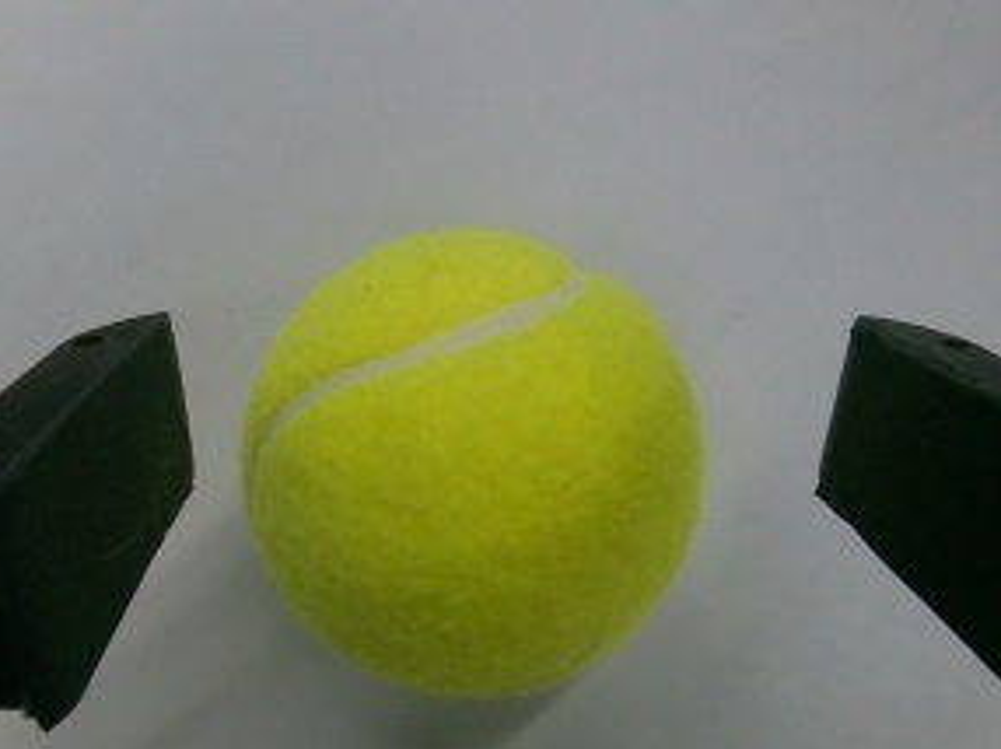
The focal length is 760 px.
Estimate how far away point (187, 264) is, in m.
0.151
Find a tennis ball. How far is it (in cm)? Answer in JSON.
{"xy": [470, 432], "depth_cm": 8.4}
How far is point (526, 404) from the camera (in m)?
0.085
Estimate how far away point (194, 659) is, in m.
0.132
